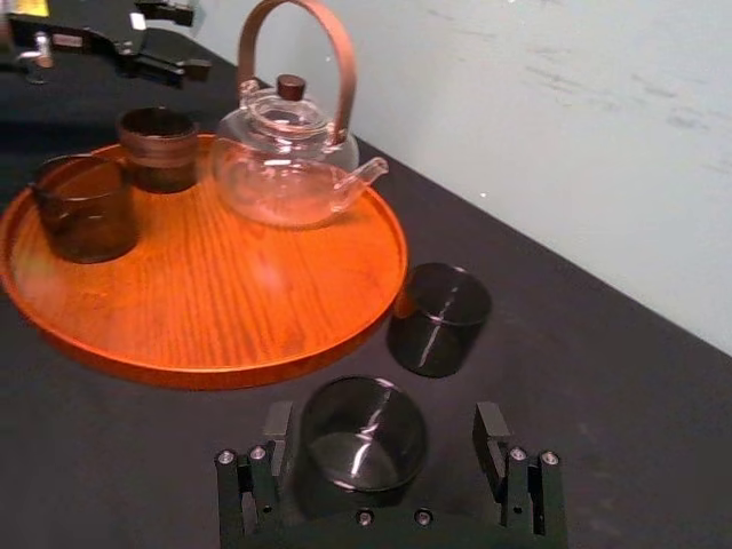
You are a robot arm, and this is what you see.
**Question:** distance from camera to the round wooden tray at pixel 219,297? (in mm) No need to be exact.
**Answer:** 347

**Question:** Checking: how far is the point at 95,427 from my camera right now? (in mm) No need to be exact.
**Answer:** 256

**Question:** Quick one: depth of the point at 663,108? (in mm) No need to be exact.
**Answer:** 394

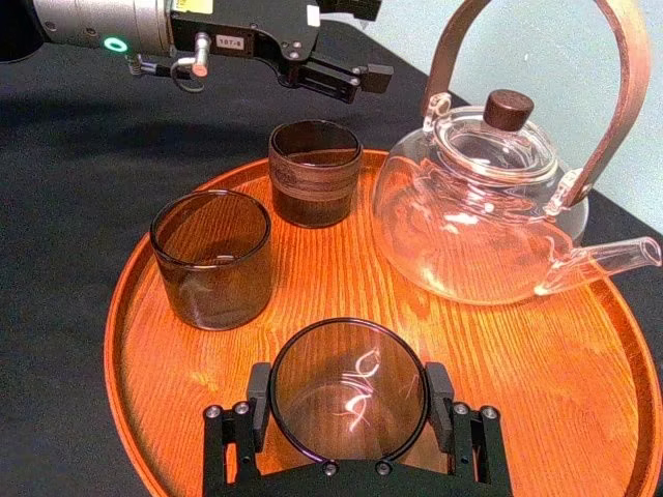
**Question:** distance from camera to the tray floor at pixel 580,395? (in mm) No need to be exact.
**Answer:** 235

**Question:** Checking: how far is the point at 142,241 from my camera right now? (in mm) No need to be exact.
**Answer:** 276

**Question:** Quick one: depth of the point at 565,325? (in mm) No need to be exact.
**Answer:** 271

